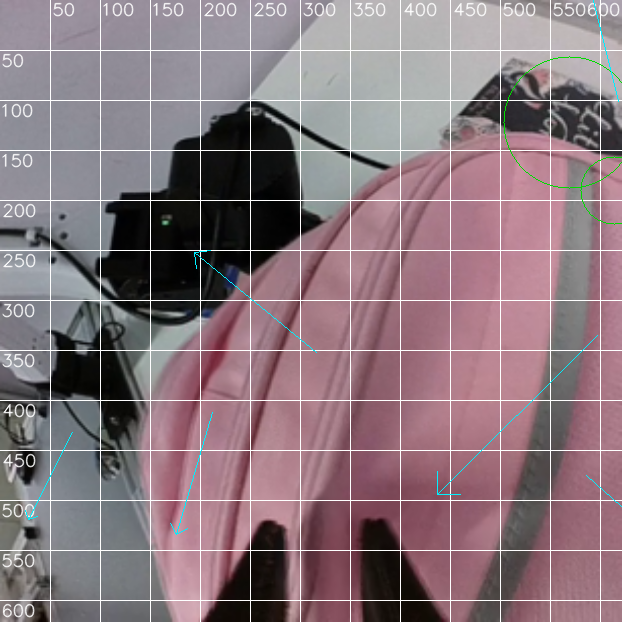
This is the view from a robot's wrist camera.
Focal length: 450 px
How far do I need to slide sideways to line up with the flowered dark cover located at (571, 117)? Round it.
Right: 0.21m
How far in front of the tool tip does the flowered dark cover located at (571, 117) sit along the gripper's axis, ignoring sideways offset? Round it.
Roughly 0.30m
